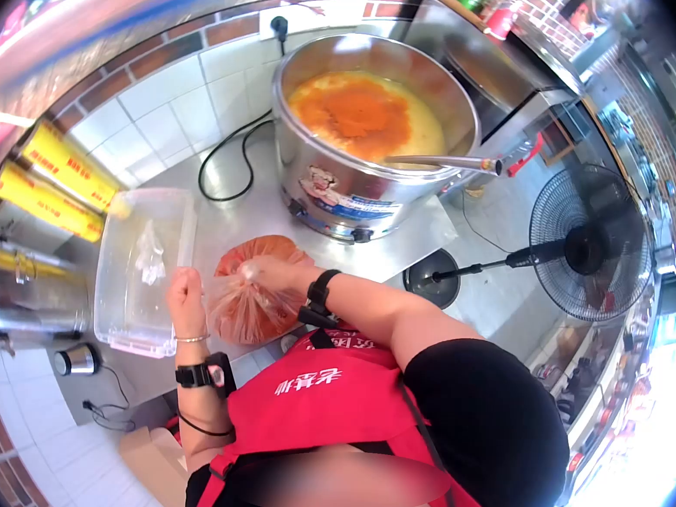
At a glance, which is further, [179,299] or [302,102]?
[302,102]

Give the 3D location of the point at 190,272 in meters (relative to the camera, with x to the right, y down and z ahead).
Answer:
(-0.225, 0.028, 0.363)

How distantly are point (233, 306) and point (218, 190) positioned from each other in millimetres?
358

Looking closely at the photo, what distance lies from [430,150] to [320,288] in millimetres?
423

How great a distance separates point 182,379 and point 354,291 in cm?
30.2

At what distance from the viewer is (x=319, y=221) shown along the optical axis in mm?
653

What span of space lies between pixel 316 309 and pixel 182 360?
0.793ft

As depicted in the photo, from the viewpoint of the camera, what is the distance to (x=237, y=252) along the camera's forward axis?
1.962ft

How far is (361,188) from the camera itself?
1.847 ft

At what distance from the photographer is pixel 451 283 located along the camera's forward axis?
1562 mm

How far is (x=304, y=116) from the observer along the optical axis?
1.751 ft

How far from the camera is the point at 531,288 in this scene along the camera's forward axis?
165.1cm

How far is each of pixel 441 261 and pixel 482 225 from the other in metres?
0.56

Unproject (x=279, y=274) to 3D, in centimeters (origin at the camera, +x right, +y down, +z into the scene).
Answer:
(-10.1, 3.6, 45.5)

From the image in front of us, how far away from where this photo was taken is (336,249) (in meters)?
1.10

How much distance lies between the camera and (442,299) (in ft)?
5.24

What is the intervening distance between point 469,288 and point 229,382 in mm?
1643

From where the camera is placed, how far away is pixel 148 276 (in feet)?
1.94

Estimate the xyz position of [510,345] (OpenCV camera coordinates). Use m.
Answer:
(1.260, 0.659, 1.558)
